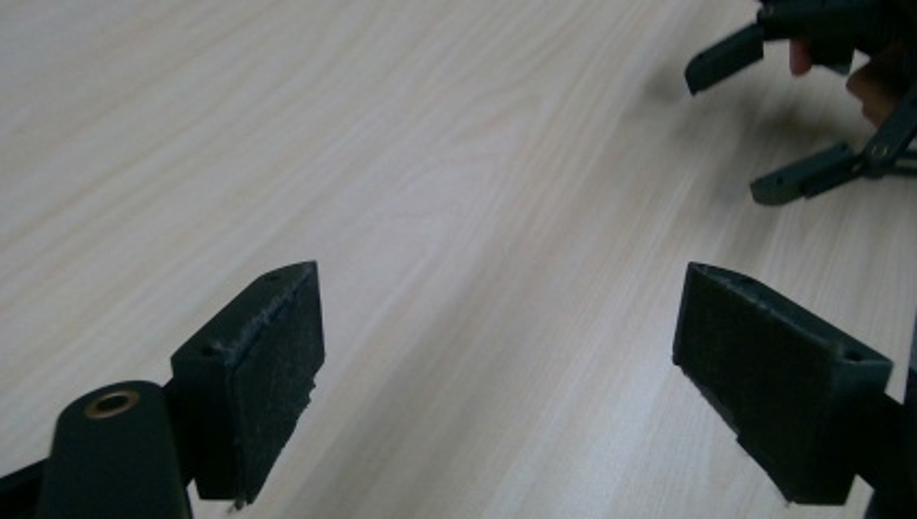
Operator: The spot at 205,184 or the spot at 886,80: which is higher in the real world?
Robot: the spot at 886,80
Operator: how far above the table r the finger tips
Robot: 9.7 cm
